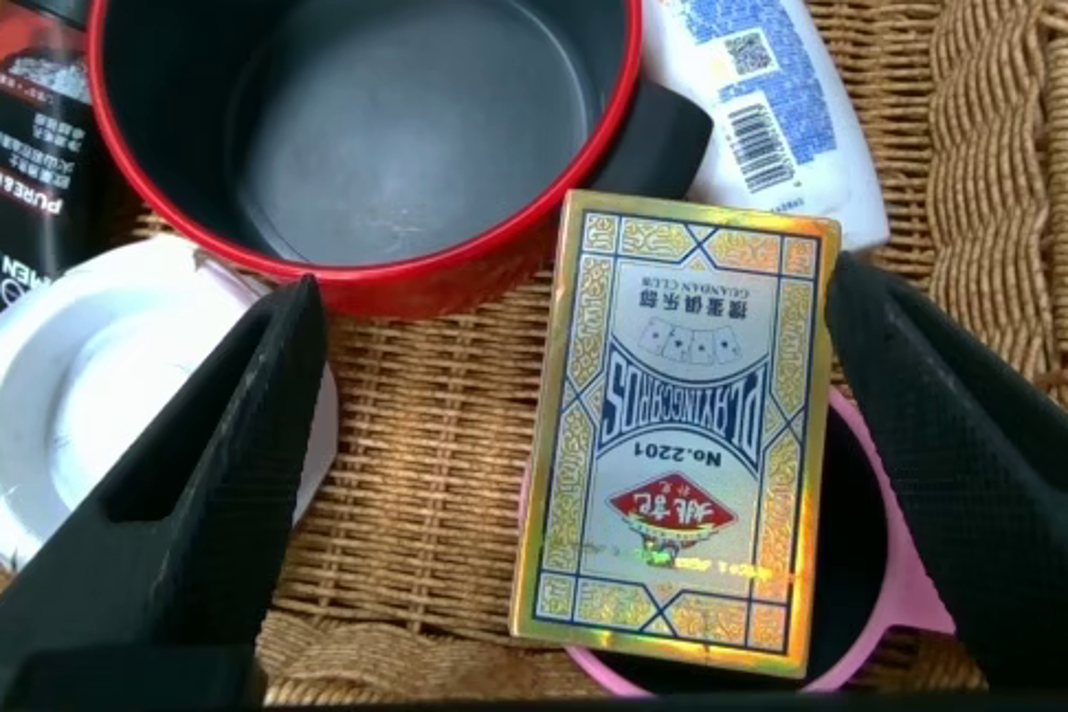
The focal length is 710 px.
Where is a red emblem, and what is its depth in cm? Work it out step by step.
Pixel: (673, 504)
Endpoints: (653, 480), (693, 541)
Size in the image = √((693 - 653)² + (541 - 480)²) = 73 px
Physical size ≈ 1.5 cm
Depth = focal length × physical size / size in the image = 710 × 1.5 / 73 = 14.6 cm
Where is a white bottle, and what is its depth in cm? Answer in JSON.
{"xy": [763, 64], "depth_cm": 21.9}
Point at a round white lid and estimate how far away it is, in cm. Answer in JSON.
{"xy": [93, 416], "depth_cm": 20.5}
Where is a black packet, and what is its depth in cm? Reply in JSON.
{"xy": [16, 130], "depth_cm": 22.2}
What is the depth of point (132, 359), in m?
0.206
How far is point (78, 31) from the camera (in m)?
0.219
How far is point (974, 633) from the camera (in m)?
0.084
